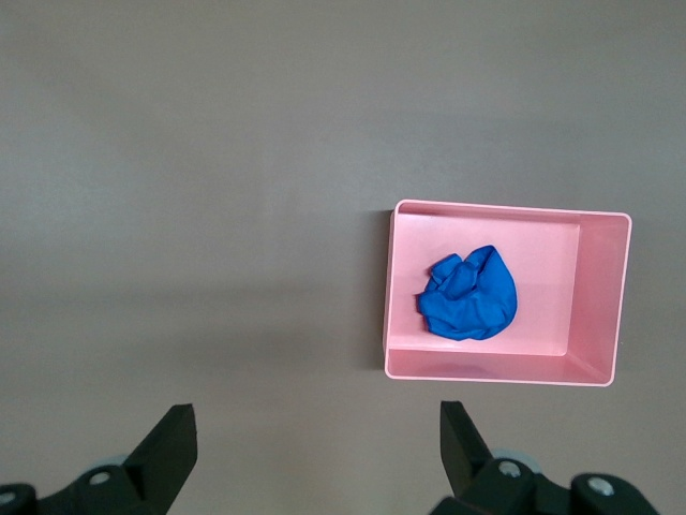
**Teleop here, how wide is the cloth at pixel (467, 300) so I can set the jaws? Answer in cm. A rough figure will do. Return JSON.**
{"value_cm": 15}

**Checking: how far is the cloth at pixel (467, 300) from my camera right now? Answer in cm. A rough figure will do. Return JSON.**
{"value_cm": 62}

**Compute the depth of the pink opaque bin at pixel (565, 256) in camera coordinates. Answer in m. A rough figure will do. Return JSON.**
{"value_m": 0.66}

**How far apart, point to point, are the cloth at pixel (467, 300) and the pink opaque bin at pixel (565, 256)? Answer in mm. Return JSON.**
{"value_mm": 181}

